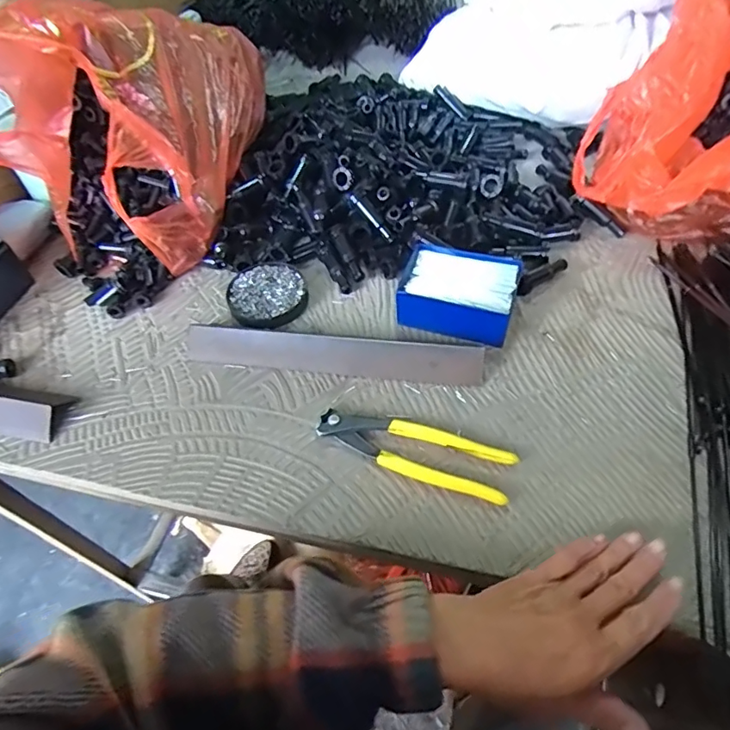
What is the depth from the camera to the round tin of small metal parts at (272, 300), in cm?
54.9
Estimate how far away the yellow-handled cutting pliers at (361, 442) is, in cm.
42.5
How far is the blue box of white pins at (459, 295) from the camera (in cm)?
51.1
